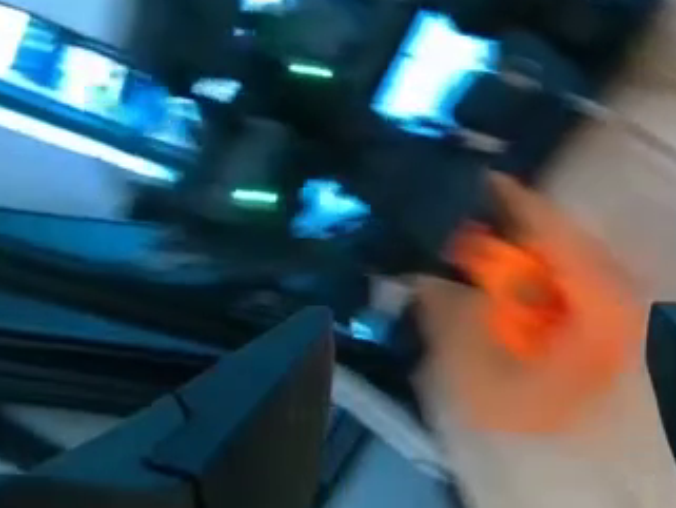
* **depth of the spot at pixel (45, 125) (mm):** 3337
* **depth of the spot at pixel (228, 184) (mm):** 334
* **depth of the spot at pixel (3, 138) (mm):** 3316
